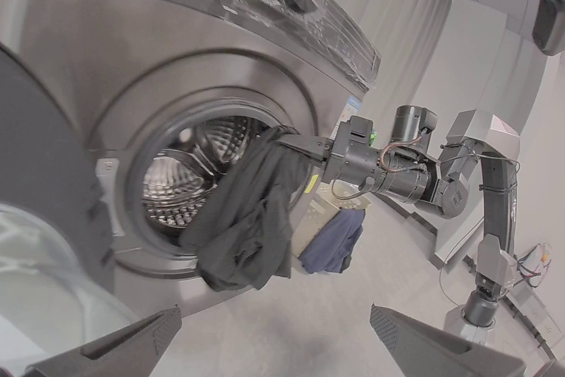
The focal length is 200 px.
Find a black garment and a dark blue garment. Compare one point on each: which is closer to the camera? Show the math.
Black garment: at (239, 237), depth ~ 29.4 cm
Dark blue garment: at (330, 251), depth ~ 83.6 cm
Depths: 29.4 < 83.6
Answer: black garment
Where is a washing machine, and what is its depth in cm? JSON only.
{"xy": [175, 38], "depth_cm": 15.6}
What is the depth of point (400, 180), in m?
0.239
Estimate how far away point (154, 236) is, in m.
0.315
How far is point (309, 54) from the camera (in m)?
0.257
